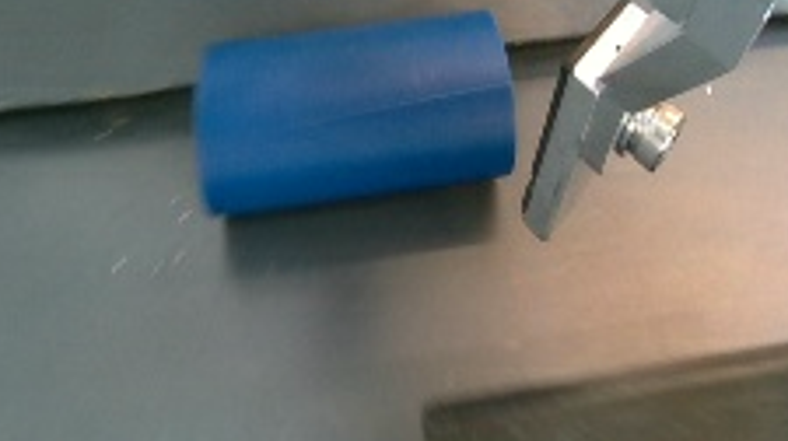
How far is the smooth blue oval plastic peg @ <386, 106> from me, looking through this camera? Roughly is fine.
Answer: 17 centimeters
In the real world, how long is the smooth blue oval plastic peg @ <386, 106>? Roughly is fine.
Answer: 10 centimeters
